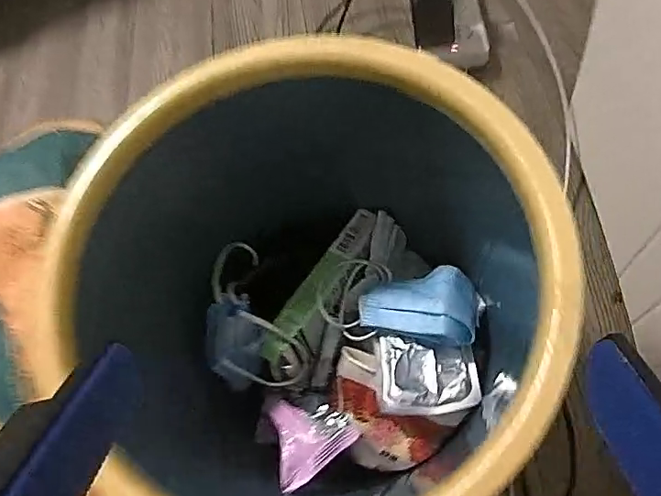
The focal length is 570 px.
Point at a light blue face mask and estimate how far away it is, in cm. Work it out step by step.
Location: (422, 306)
Opposite edges: (358, 306), (482, 306)
Apparent size = 482 − 358 = 124 px
Physical size ≈ 8.6 cm
Depth = focal length × physical size ÷ apparent size = 570 × 8.6 ÷ 124 = 39.5 cm
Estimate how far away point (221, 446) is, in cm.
33.2
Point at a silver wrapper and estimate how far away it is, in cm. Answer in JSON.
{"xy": [426, 375], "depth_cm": 36.0}
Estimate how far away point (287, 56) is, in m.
0.295
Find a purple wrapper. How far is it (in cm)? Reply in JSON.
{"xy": [309, 439], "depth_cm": 32.0}
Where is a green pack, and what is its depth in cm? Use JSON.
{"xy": [318, 297], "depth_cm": 38.4}
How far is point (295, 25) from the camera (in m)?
0.668
